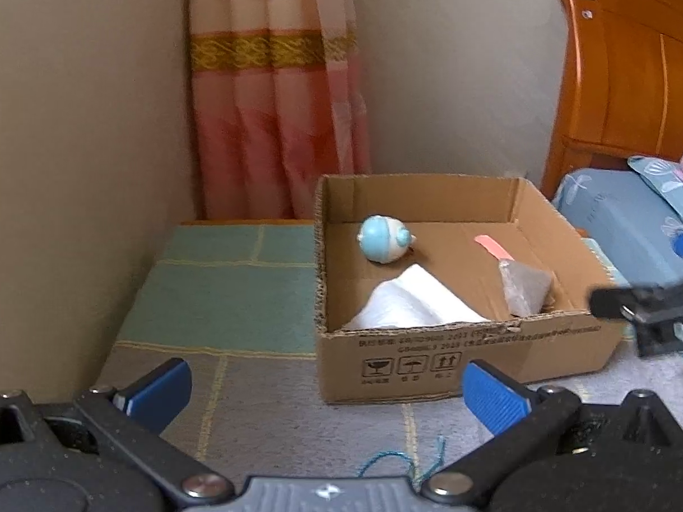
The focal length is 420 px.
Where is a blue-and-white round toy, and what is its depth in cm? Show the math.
Location: (383, 238)
Edge pixels: (365, 219), (400, 257)
Size in pixels = sqrt((400 - 365)^2 + (257 - 219)^2) = 52 px
Actual size: about 5.0 cm
Distance from the camera = focal length * actual size / size in pixels = 420 * 5.0 / 52 = 40.4 cm
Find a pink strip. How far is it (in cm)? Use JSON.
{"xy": [495, 246], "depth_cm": 44.3}
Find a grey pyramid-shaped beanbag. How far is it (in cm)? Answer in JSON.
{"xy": [526, 287], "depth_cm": 32.6}
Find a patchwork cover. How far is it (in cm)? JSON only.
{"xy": [243, 392], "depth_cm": 30.8}
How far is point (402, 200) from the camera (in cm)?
47.5
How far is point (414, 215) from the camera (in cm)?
48.7
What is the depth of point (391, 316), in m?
0.325
